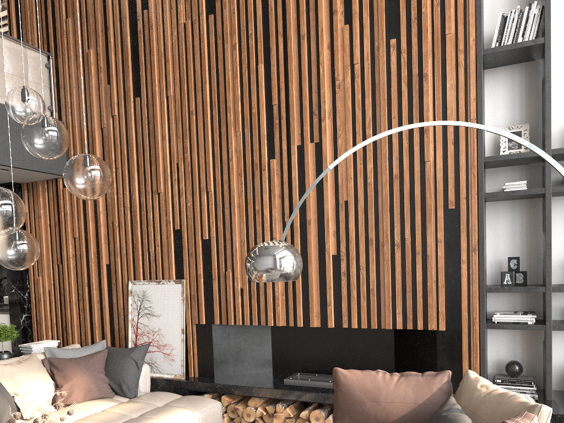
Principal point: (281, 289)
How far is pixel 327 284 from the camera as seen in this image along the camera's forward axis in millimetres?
4188

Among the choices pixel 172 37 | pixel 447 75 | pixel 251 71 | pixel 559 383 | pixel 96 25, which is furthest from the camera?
pixel 96 25

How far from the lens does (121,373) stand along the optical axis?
180 inches

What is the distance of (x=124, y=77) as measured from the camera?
16.5ft

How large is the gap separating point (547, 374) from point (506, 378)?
1.04 ft

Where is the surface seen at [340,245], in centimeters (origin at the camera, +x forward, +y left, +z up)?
(414, -50, 38)

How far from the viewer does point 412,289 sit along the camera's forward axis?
393cm

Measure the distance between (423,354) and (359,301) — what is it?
0.70m

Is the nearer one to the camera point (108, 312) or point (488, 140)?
point (488, 140)

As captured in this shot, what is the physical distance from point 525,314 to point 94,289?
4.31 m

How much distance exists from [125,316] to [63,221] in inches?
54.5

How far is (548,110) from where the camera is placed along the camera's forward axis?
140 inches

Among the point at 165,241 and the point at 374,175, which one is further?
the point at 165,241

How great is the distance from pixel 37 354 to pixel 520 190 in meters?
4.49

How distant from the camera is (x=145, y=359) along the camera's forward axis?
16.5 ft

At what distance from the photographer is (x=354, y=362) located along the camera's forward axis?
464cm

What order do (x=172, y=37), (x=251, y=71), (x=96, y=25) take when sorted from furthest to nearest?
1. (x=96, y=25)
2. (x=172, y=37)
3. (x=251, y=71)

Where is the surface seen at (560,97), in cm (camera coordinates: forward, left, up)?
(381, -220, 152)

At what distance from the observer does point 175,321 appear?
487 centimetres

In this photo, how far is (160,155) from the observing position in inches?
191

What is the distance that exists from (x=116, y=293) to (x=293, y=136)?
258 centimetres

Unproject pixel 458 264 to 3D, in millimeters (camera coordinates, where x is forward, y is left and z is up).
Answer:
(3763, -1378, 198)

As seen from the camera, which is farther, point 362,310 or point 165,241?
point 165,241
